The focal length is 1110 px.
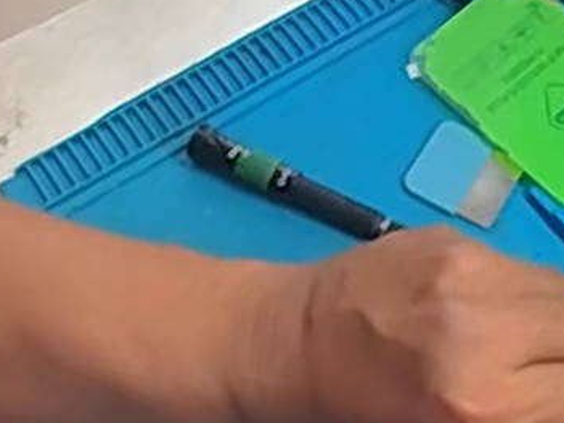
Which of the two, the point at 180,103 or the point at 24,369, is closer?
the point at 24,369

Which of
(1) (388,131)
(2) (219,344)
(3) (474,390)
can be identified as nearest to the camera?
(3) (474,390)

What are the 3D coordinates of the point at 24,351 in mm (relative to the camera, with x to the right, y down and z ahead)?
(-83, 45, 370)

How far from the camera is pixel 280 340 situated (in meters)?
0.354

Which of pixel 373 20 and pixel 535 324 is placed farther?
pixel 373 20

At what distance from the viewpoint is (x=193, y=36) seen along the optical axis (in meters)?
0.507

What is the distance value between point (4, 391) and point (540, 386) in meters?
0.177

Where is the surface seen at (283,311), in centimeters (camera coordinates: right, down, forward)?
(0.1, 3.2, 36.1)

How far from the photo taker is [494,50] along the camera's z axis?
491mm

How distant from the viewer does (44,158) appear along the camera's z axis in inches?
19.07

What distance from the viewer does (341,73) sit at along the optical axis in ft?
1.627

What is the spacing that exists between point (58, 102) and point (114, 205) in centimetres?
5.9

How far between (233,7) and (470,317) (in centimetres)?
24.8

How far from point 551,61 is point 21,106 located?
23.5 cm

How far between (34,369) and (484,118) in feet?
0.722

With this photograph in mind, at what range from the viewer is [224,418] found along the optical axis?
1.199 ft

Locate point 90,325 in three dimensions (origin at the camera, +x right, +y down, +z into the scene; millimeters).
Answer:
(-61, 36, 363)

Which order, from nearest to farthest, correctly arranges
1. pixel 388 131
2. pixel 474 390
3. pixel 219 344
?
pixel 474 390, pixel 219 344, pixel 388 131

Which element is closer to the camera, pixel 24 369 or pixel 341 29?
pixel 24 369

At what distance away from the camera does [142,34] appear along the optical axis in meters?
0.507

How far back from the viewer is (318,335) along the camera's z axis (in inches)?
13.64

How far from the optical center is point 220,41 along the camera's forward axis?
20.01 inches

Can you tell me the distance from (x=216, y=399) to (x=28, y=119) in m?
0.191
